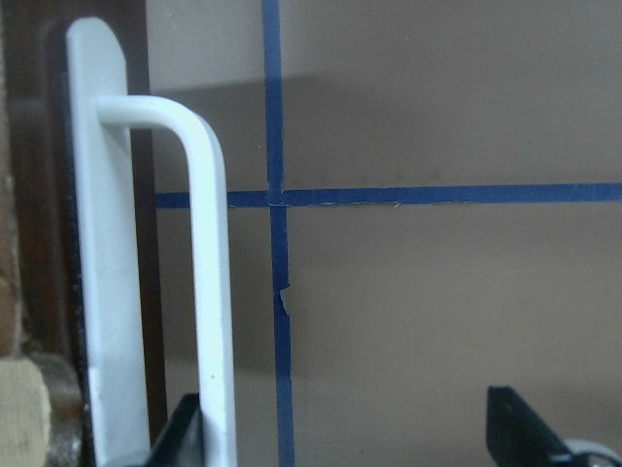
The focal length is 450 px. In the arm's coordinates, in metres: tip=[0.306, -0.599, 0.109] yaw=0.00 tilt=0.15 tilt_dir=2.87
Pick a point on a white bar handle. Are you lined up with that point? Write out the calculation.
White bar handle: pixel (104, 111)
Spot straight below the gripper: (360, 322)
Offset right in the picture: about -0.072 m
Offset up in the picture: about 0.099 m
Picture right, in the arm's axes = (cos(yaw), sin(yaw)) = (cos(0.00), sin(0.00)) = (1.000, 0.000)
Picture up, in the arm's axes = (-sin(yaw), cos(yaw)) = (0.000, 1.000)
Move = offset right * picture right + offset up * picture up = -0.072 * (1.000, 0.000) + 0.099 * (0.000, 1.000) = (-0.072, 0.099) m
Goal = tip + move = (0.306, -0.599) + (-0.072, 0.099) = (0.234, -0.500) m
Length of the move = sqrt((-0.072)^2 + 0.099^2) = 0.122 m
Lined up (within 0.02 m)? 0.122 >= 0.02, so no
